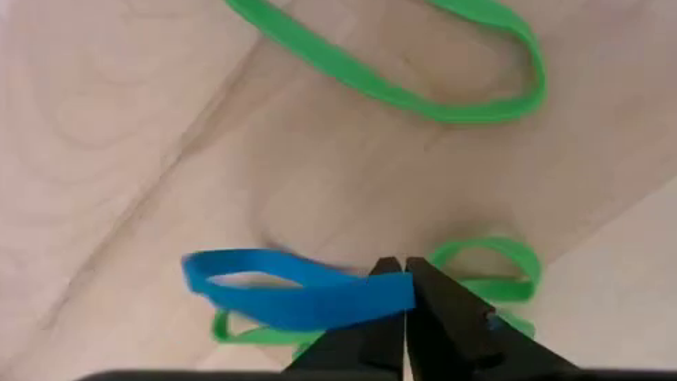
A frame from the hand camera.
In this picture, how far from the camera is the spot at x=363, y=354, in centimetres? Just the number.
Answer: 6.1
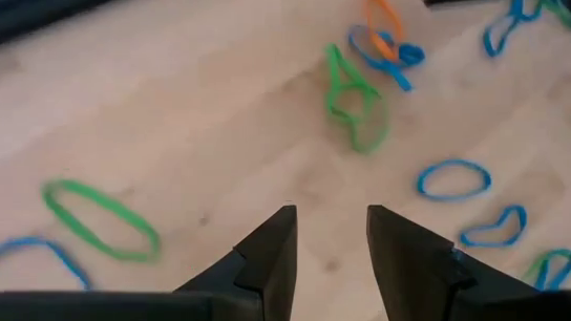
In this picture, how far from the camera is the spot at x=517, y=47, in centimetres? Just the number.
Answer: 34.5
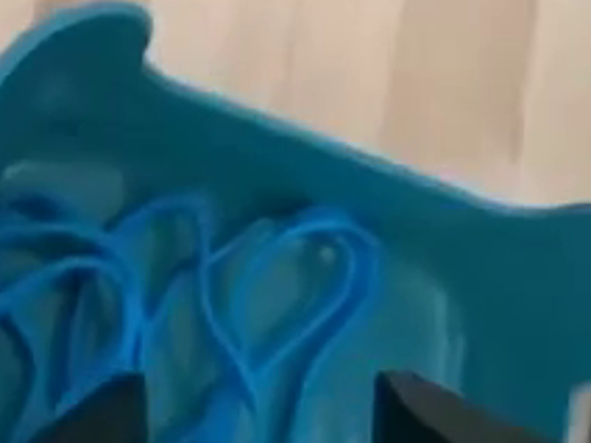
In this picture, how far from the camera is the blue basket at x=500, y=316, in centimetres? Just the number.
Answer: 22.6
